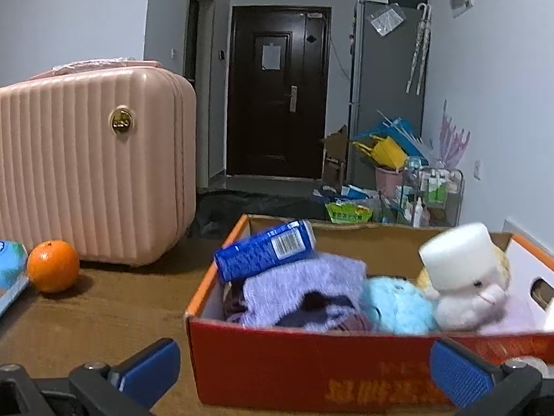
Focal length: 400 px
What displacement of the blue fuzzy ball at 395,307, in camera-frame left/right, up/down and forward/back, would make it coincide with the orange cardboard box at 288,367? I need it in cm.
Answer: 9 left; 2 down; 9 back
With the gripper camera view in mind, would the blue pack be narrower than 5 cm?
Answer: Yep
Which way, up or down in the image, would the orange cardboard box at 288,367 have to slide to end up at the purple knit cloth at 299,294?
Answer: up
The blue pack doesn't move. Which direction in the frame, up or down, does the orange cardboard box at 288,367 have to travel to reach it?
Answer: up
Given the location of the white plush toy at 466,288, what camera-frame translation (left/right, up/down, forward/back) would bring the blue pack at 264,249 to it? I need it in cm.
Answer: 16 right; 3 down; 0 forward
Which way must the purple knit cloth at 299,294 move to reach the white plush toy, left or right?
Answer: right
